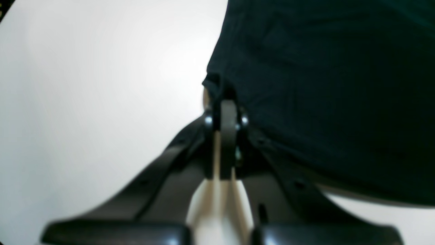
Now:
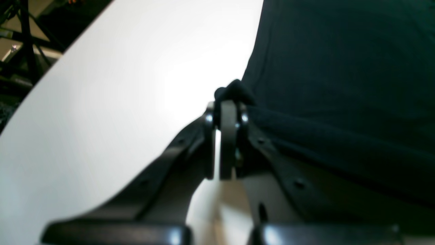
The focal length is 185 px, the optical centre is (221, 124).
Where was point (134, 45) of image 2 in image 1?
out of view
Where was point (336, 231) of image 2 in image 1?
on the gripper
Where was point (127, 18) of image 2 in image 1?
out of view
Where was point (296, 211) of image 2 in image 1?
on the gripper
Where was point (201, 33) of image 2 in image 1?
out of view
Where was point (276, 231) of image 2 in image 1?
on the gripper
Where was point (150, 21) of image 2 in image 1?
out of view
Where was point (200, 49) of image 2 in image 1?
out of view
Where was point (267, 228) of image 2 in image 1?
on the gripper
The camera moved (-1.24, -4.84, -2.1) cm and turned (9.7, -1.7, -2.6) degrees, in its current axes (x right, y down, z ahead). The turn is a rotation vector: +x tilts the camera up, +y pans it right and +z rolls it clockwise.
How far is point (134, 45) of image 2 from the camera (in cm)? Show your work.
Match in image 1: out of view, so can't triangulate
Depth ≈ 26.6 cm
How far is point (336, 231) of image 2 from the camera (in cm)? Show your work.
Match in image 1: it moves with the camera, so can't triangulate
Depth ≈ 3.9 cm
